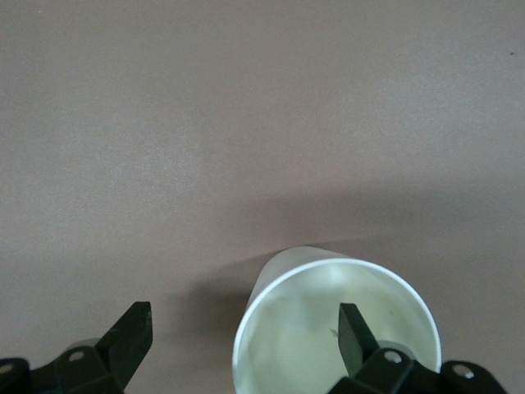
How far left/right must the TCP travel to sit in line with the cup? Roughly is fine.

Right 0.02 meters.

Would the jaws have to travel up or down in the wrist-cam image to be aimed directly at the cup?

Down.

